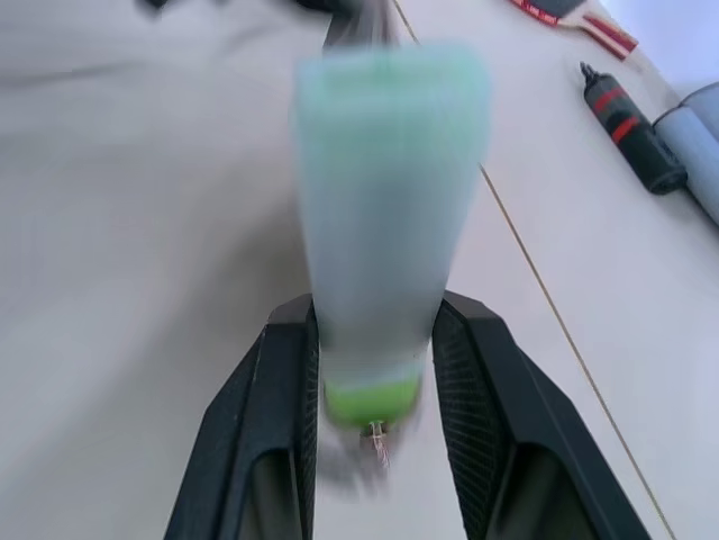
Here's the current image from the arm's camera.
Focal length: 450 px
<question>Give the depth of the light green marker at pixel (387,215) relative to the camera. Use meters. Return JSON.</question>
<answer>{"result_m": 0.067}</answer>
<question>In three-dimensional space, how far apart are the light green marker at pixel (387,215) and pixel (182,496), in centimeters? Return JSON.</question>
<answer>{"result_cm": 4.7}</answer>
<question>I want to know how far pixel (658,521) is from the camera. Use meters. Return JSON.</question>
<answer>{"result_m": 0.252}</answer>
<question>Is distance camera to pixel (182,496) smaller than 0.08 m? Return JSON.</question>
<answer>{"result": true}</answer>
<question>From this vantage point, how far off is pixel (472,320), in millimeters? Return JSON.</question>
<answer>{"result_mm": 71}</answer>
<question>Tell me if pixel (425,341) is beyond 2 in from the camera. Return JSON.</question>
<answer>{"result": true}</answer>
